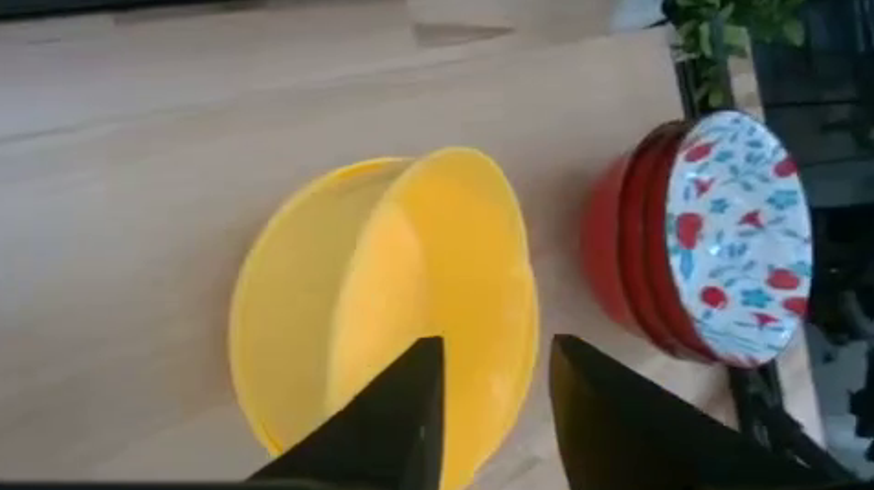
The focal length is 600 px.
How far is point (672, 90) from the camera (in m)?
0.375
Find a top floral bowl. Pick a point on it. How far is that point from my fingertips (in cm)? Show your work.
Where the fingertips would meet: pixel (503, 366), depth ~ 11.0 cm
Top floral bowl: pixel (735, 208), depth ~ 32.1 cm
Ahead = object depth - fingertip depth = 32.1 - 11.0 = 21.1 cm
Right of the fingertips ~ 14.6 cm
Down from the fingertips ~ -4.9 cm
Straight-line distance = sqrt(ahead**2 + right**2 + down**2) = sqrt(21.1**2 + 14.6**2 + (-4.9)**2) = 26.1 cm
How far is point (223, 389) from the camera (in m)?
0.215
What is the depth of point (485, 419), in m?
0.220
